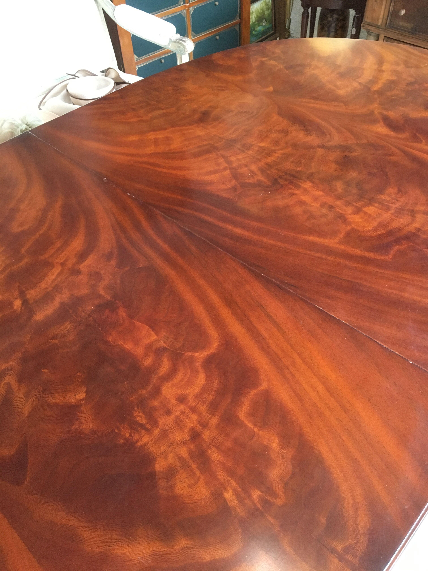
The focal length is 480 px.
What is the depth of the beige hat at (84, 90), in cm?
182.3
